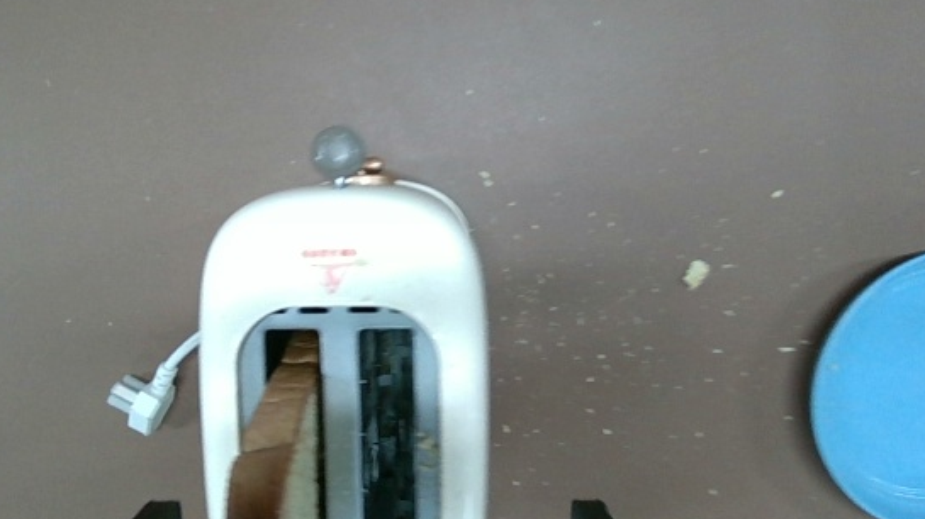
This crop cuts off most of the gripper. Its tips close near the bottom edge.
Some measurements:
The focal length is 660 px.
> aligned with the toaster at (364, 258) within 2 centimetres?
no
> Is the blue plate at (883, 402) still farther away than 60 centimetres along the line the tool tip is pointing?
no
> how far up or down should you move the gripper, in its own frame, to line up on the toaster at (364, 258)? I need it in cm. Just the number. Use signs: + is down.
-5.5
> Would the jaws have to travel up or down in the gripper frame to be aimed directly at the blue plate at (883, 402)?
down
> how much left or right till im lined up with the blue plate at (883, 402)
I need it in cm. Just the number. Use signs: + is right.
32.8
